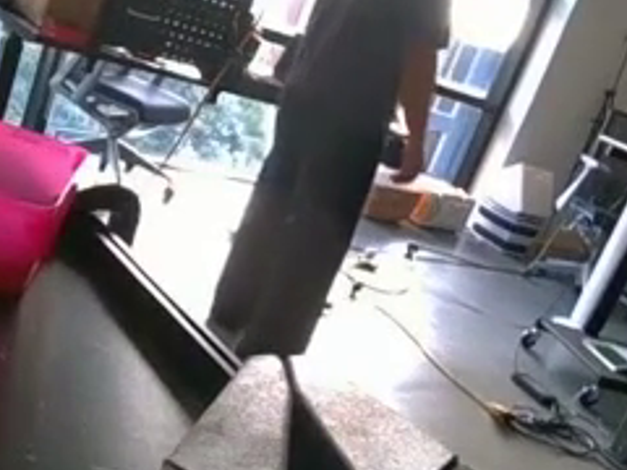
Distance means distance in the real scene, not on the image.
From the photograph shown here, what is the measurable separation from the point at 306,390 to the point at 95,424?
37.6 centimetres

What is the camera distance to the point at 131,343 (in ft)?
1.802

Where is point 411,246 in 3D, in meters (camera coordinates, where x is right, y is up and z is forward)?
(0.532, -0.067, 4.874)

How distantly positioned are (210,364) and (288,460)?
1.498 ft

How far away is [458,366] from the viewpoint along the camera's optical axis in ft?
11.103

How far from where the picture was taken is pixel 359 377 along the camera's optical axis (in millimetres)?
2937

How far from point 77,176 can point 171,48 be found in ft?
6.753

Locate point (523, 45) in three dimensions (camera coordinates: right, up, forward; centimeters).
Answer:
(123.2, 113.0, 525.2)

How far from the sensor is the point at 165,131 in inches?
156.69

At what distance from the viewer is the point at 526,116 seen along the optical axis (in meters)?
5.241

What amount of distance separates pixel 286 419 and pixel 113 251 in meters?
0.567

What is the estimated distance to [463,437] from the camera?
2.766 metres

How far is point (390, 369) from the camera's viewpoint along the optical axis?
10.157 feet

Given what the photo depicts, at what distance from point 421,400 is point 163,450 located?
8.474ft

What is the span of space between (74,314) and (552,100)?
16.423 ft

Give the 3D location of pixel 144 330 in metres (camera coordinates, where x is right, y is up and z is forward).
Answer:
(-0.117, -0.065, 0.572)

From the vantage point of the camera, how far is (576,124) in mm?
5284

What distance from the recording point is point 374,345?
3269 mm
